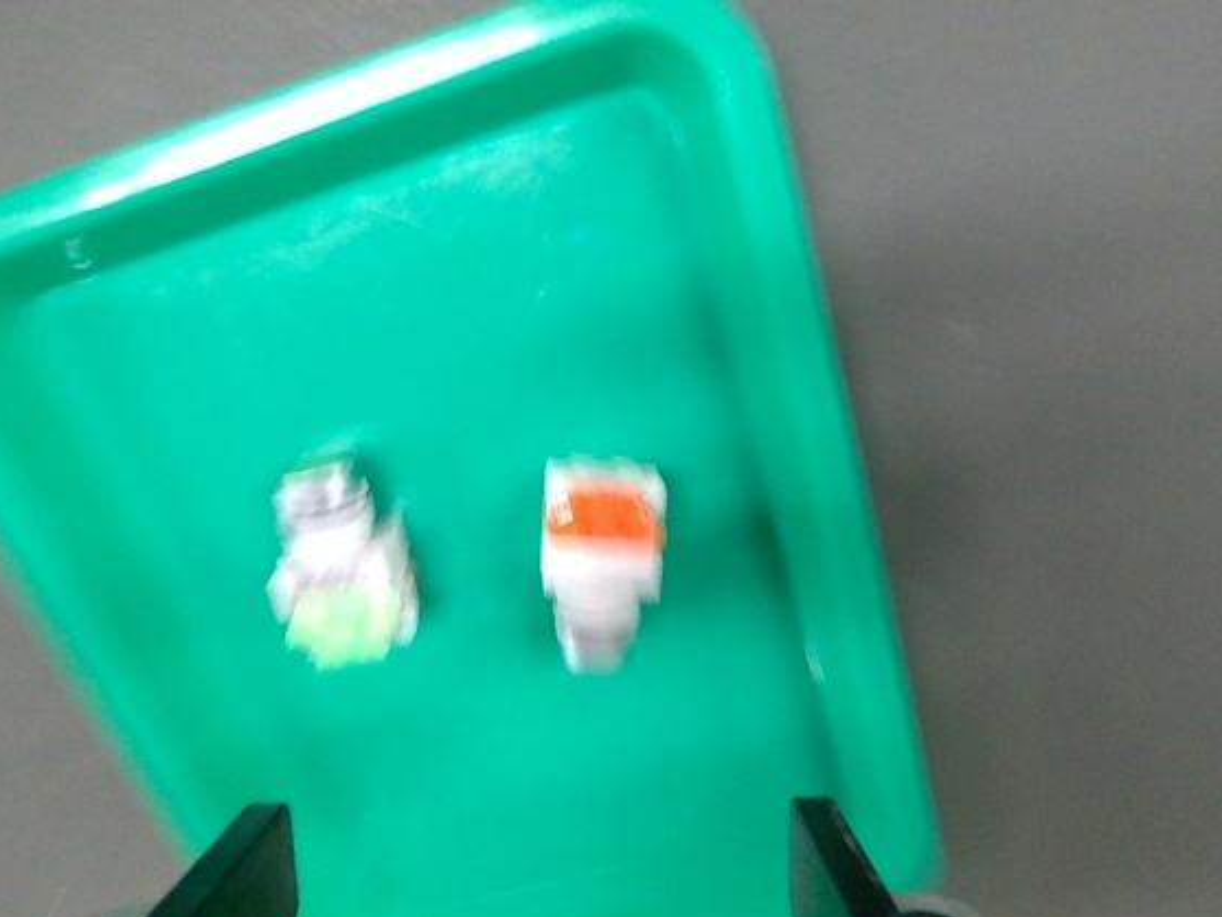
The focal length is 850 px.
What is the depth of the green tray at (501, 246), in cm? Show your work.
Actual size: about 26.5 cm
Edge pixels: (46, 633), (852, 432)
Size in the image = sqrt((852 - 46)^2 + (633 - 432)^2) = 831 px
Distance = focal length * actual size / size in the image = 850 * 26.5 / 831 = 27.1 cm
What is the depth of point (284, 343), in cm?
27.2
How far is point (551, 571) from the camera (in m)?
0.271
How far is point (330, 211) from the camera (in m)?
0.257
